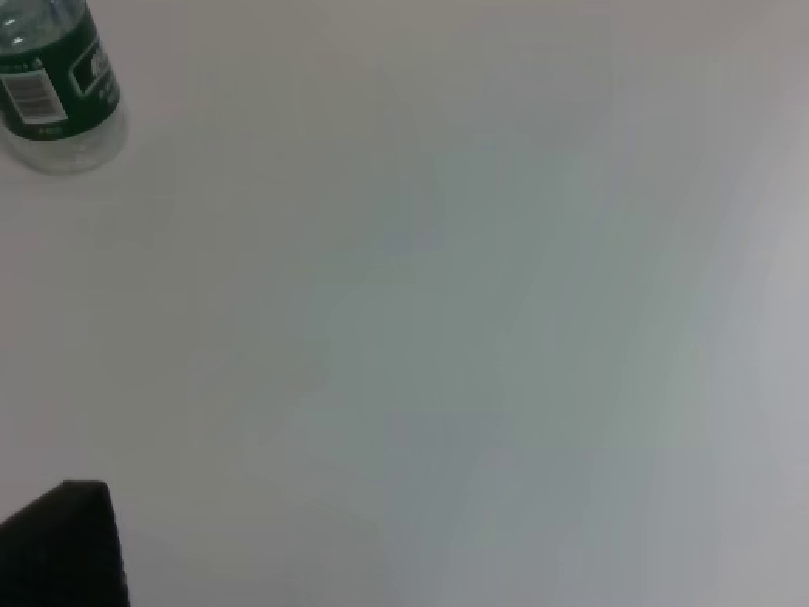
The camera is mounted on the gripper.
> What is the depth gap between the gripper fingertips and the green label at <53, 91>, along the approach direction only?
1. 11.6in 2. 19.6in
1. 11.6in
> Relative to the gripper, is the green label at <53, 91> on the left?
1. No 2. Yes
2. Yes
